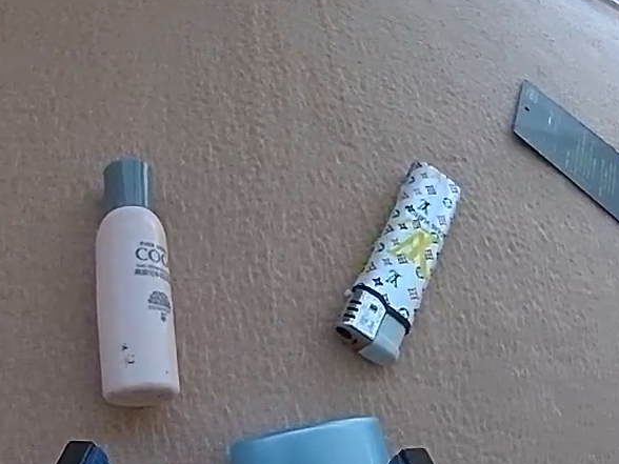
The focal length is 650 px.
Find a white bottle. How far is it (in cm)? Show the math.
Position in the image: (136, 293)
Edge pixels: (95, 284), (170, 278)
Size in the image = √((170 - 95)² + (284 - 278)²) = 75 px
Real size ≈ 2.0 cm
Depth = focal length × real size / size in the image = 650 × 2.0 / 75 = 17.3 cm
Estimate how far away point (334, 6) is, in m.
0.274
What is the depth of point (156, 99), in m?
0.221
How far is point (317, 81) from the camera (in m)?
0.249
